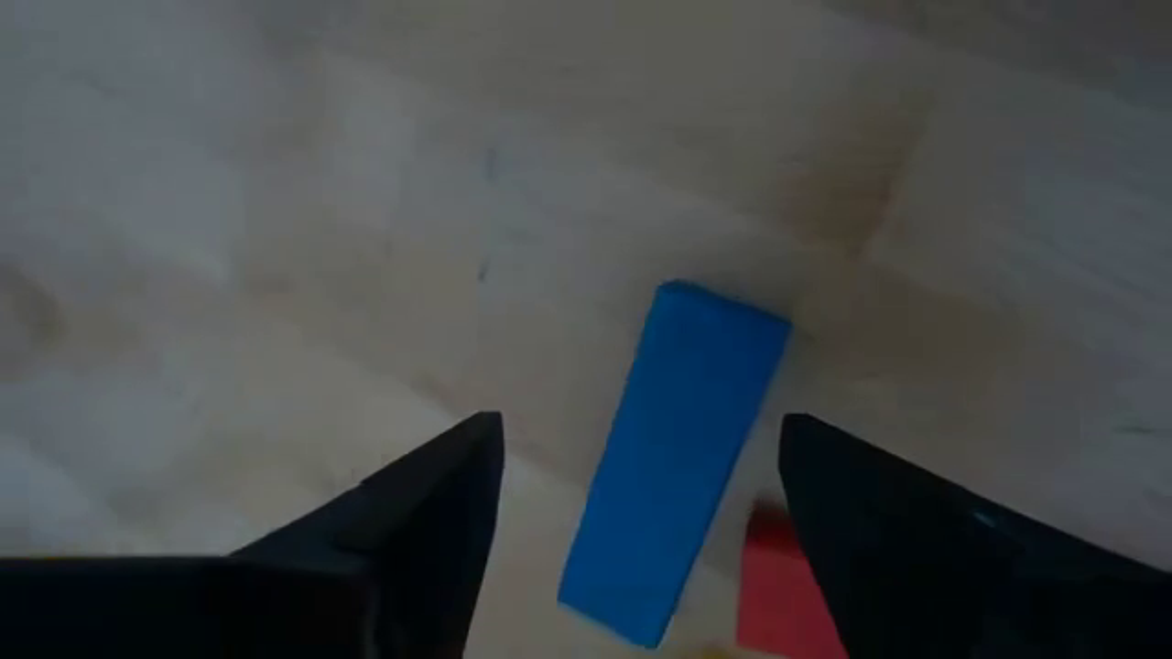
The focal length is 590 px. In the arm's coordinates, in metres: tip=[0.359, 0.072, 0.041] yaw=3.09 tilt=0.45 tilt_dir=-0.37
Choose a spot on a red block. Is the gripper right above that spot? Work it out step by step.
Red block: at (788, 586)
Spot straight below the gripper: (685, 391)
Offset right in the picture ~ 0.025 m
Offset up in the picture ~ -0.043 m
Picture right, in the arm's axes = (cos(yaw), sin(yaw)) = (cos(3.09), sin(3.09)) = (-0.999, 0.052)
Picture up, in the arm's axes = (-sin(yaw), cos(yaw)) = (-0.052, -0.999)
Move = offset right * picture right + offset up * picture up = 0.025 * (-0.999, 0.052) + (-0.043) * (-0.052, -0.999) = (-0.023, 0.044) m
Target = tip + move = (0.359, 0.072) + (-0.023, 0.044) = (0.336, 0.116) m
Distance to move = sqrt((-0.023)**2 + 0.044**2) = 0.050 m
Lined up (within 0.02 m)? 0.050 >= 0.02, so no
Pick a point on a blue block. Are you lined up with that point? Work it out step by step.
Blue block: at (676, 456)
Spot straight below the gripper: (685, 391)
Offset right in the picture ~ -0.001 m
Offset up in the picture ~ -0.016 m
Picture right, in the arm's axes = (cos(yaw), sin(yaw)) = (cos(3.09), sin(3.09)) = (-0.999, 0.052)
Picture up, in the arm's axes = (-sin(yaw), cos(yaw)) = (-0.052, -0.999)
Move = offset right * picture right + offset up * picture up = -0.001 * (-0.999, 0.052) + (-0.016) * (-0.052, -0.999) = (0.002, 0.016) m
Target = tip + move = (0.359, 0.072) + (0.002, 0.016) = (0.361, 0.088) m
Distance to move = sqrt(0.002**2 + 0.016**2) = 0.016 m
Lined up (within 0.02 m)? 0.016 < 0.02, so yes
